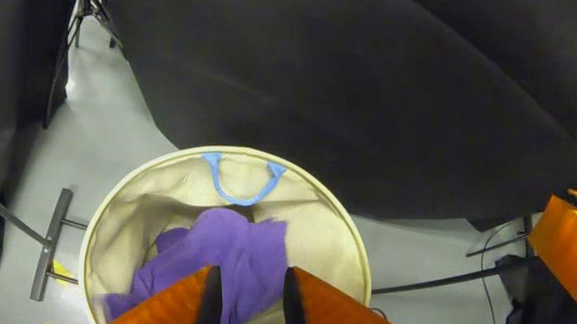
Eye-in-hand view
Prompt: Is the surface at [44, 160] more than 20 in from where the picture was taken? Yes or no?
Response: Yes.

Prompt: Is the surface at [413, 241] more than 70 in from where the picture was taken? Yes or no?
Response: No.

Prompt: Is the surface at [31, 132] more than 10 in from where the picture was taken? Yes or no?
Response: Yes.

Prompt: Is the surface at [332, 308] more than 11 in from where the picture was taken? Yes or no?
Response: No.

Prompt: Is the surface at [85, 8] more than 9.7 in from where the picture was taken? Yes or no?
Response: Yes.

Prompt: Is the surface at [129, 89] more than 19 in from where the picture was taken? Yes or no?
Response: Yes.

